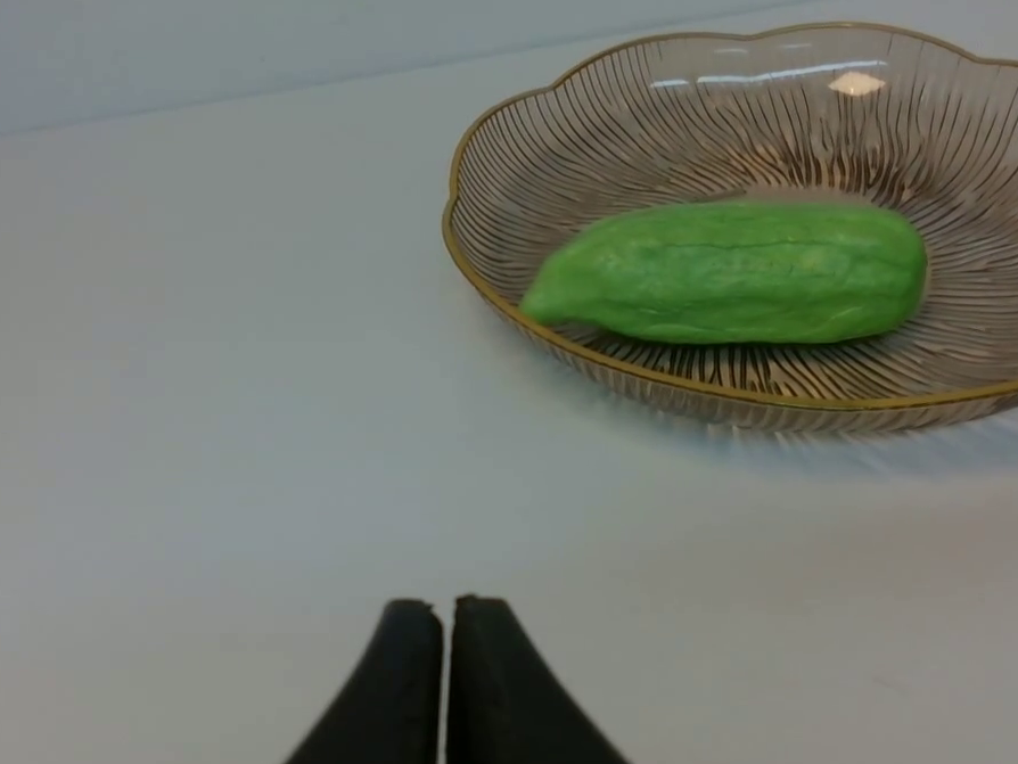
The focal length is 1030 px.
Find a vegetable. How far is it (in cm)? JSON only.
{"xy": [733, 272], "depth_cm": 31.5}
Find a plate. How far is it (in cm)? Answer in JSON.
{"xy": [1001, 132], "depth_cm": 39.3}
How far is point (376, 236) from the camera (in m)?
0.444
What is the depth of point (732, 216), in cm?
32.8
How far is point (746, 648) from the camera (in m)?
0.272
